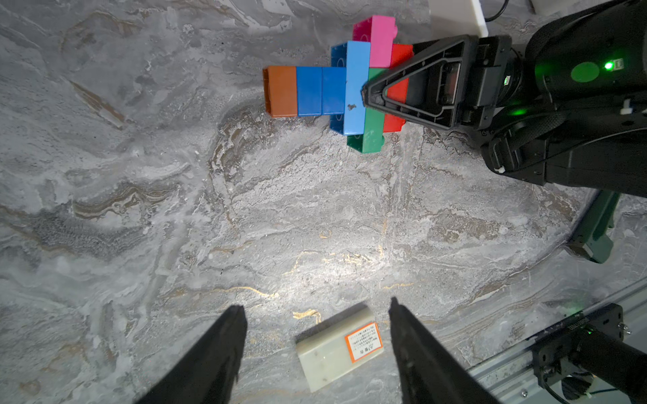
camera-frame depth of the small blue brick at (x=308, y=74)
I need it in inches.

6.7 inches.

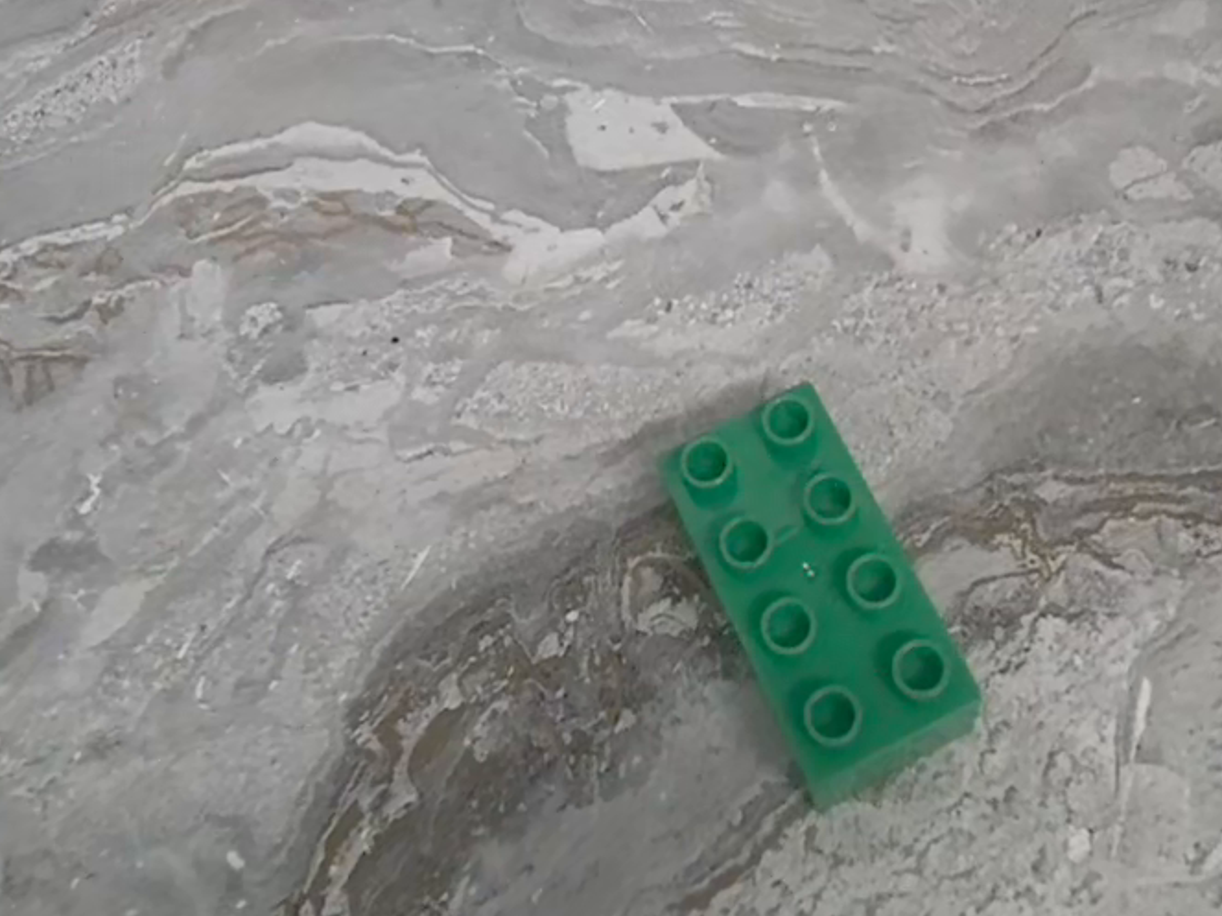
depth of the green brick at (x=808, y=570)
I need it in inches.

8.4 inches.

